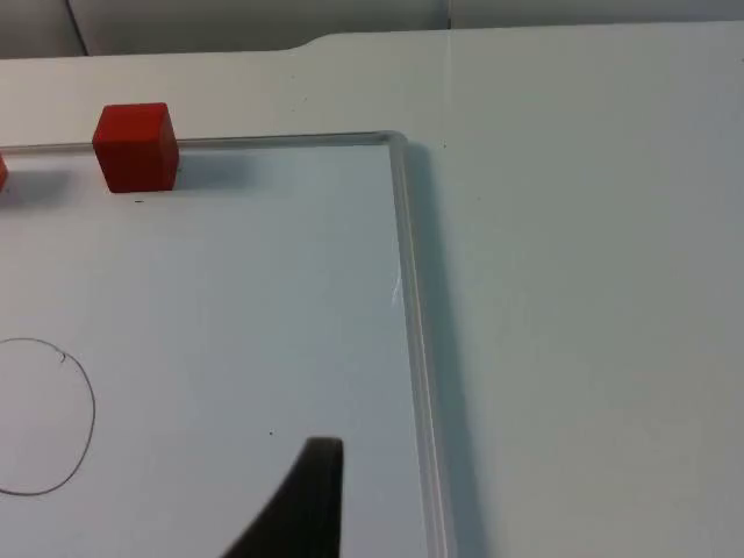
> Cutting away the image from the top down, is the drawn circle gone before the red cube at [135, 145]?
No.
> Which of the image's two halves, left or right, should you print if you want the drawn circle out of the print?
Right.
